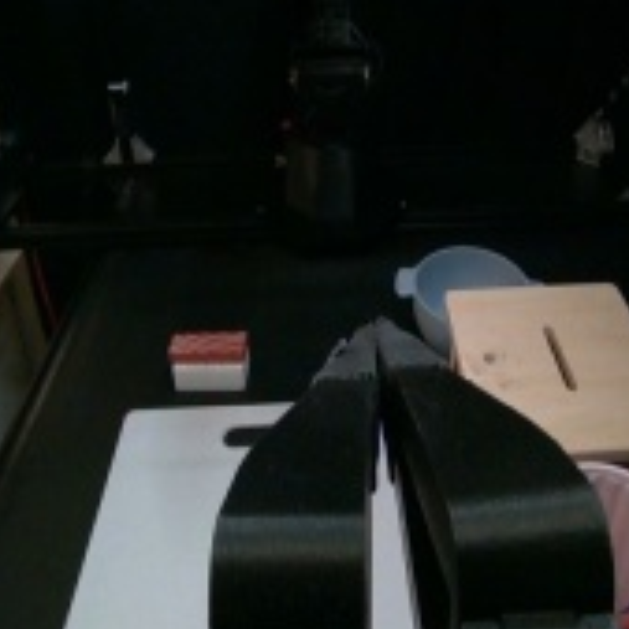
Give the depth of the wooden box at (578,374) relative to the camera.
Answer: The camera is 427 millimeters from the wooden box at (578,374).
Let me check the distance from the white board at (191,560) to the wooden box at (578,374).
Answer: roughly 315 millimeters
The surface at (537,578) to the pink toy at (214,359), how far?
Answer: Somewhere around 535 millimeters.
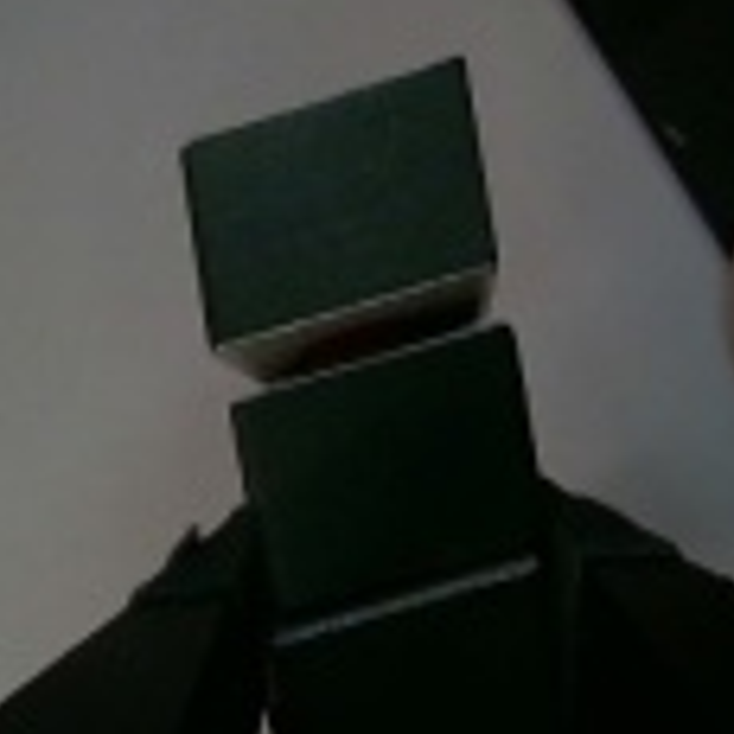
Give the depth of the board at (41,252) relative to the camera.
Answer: The camera is 292 millimeters from the board at (41,252).
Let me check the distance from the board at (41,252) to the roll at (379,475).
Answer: roughly 205 millimeters
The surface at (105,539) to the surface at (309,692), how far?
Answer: Somewhere around 179 millimeters.
